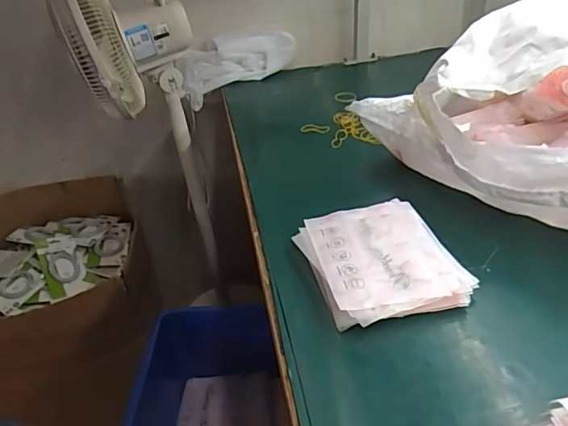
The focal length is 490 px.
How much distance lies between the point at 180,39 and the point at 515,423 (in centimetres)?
94.7

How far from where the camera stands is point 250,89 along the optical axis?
1.24 meters

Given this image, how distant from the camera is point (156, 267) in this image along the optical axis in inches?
64.88

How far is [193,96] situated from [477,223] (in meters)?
0.73

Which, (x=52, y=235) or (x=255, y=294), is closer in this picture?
(x=52, y=235)

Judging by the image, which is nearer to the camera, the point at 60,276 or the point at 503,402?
the point at 503,402

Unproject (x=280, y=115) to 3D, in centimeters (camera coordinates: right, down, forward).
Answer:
(-0.9, -24.6, 123.3)

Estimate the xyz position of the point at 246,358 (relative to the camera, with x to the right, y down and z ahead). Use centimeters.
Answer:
(-10.4, 40.1, 134.3)

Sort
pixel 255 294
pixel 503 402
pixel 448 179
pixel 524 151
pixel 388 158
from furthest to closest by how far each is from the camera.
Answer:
pixel 255 294 > pixel 388 158 > pixel 448 179 > pixel 524 151 > pixel 503 402

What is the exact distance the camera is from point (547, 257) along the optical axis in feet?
2.08

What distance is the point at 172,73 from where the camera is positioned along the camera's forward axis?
1.08m

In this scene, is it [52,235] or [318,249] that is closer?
[318,249]

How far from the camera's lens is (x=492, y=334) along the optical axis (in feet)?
1.73

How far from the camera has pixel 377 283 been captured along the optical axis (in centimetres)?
57.8

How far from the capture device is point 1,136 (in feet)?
4.62

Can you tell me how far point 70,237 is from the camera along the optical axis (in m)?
1.34

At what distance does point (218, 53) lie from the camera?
1.24 meters

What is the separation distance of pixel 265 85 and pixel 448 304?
83.9 centimetres

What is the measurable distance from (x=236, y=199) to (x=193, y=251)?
0.26 meters

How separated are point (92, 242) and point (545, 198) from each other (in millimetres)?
1137

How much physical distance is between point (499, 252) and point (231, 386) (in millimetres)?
948

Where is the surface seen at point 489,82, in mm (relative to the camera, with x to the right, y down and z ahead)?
(282, -179, 675)

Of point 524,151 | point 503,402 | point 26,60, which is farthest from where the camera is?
point 26,60
